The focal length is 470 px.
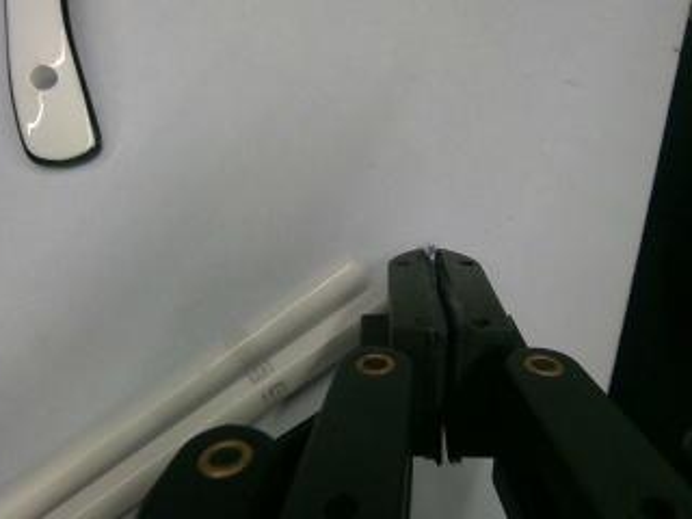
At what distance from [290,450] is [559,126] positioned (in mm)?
124

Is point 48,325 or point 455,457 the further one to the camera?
point 48,325

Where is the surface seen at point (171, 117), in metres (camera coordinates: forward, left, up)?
(0.136, 0.048, 0.040)

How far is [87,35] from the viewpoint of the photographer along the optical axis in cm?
14.6

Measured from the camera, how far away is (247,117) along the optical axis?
0.137 m

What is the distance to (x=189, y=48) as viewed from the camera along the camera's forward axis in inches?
5.73

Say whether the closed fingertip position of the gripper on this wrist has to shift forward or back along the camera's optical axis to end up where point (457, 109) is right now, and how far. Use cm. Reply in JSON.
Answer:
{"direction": "forward", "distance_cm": 2.8}

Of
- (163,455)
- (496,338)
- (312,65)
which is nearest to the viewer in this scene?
(496,338)

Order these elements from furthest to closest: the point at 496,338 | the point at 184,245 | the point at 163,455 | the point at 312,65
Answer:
the point at 312,65, the point at 184,245, the point at 163,455, the point at 496,338

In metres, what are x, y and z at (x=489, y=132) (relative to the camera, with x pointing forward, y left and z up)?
(0.137, -0.043, 0.038)

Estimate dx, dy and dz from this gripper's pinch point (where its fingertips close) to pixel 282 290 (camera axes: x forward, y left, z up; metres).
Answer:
(0.006, 0.036, 0.000)

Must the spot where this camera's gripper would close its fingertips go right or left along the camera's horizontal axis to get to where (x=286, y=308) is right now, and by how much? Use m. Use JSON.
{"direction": "left", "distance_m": 0.034}

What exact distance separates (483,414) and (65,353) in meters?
0.093

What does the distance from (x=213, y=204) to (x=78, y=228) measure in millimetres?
33

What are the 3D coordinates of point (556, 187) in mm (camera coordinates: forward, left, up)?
(130, -61, 21)

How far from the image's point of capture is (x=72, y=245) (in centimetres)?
12.1

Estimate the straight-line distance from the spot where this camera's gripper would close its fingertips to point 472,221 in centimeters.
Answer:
2.7

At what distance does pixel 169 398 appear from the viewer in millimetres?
108

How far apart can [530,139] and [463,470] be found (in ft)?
0.318

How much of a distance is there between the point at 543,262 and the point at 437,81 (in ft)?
0.214

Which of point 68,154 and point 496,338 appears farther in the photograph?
point 68,154

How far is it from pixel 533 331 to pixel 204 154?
3.89 inches

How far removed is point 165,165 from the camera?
13.0cm

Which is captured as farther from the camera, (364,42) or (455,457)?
(364,42)

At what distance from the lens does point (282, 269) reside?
0.120 metres

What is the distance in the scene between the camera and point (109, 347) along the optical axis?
0.112 metres

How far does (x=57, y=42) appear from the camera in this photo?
137mm
